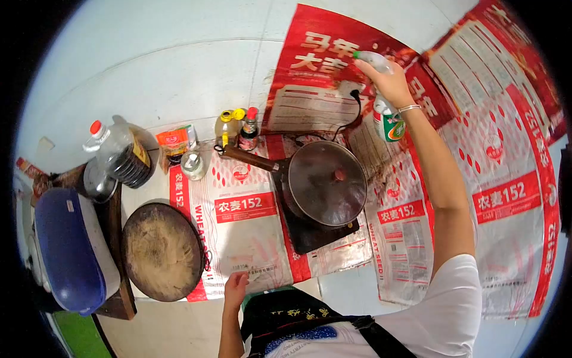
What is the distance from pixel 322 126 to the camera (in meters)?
0.771

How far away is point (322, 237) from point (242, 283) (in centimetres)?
32.1

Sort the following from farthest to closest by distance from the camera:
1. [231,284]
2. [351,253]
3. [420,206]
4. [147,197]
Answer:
[351,253], [147,197], [420,206], [231,284]

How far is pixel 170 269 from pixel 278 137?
66.4cm

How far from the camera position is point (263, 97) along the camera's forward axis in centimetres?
51.6

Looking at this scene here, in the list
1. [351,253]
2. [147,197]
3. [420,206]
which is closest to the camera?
[420,206]

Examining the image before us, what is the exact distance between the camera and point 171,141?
0.527m

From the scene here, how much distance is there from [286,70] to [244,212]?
0.486 m

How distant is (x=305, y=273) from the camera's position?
0.642 metres

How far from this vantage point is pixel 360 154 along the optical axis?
2.456 ft

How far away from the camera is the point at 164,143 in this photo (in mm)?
514

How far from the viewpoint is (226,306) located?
379 millimetres

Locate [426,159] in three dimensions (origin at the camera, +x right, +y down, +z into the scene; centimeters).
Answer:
(22.0, -5.2, 24.5)

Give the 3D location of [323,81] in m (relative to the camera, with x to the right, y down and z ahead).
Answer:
(0.093, -0.334, 0.493)

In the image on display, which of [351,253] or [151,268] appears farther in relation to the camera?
[351,253]

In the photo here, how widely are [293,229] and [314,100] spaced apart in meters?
0.445

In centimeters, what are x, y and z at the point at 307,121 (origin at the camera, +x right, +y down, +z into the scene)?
(5.4, -27.9, 70.6)

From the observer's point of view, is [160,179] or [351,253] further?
[351,253]

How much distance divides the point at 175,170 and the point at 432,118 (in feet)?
2.938

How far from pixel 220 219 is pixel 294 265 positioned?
315mm

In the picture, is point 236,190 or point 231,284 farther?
point 236,190

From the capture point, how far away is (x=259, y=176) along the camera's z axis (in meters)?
0.694

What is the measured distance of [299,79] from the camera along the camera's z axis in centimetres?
46.4
